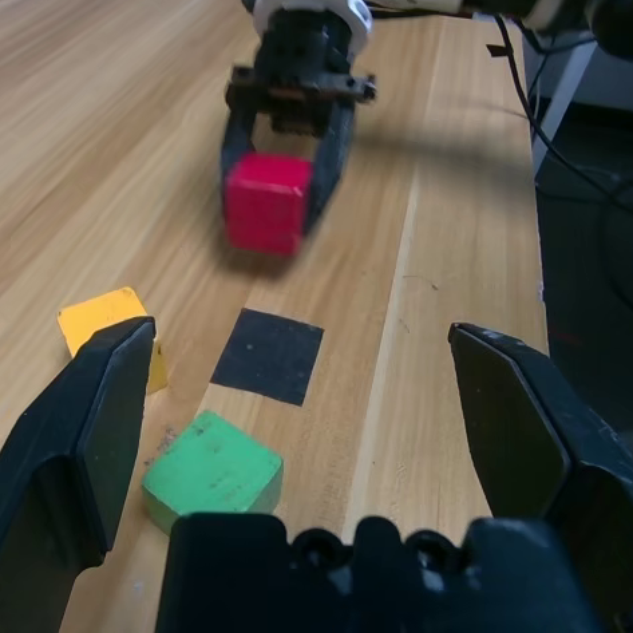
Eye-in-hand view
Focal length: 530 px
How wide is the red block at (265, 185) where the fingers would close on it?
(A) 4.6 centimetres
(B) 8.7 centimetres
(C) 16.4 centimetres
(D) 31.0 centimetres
A
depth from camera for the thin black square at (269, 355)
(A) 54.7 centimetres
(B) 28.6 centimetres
B
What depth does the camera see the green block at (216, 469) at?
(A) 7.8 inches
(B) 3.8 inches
A
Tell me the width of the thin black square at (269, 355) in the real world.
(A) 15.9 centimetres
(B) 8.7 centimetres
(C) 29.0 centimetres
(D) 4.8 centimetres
D
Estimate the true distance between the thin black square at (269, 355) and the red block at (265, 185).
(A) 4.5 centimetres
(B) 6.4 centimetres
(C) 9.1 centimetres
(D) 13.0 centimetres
C
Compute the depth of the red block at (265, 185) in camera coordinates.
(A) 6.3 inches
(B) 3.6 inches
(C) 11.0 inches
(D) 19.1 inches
C
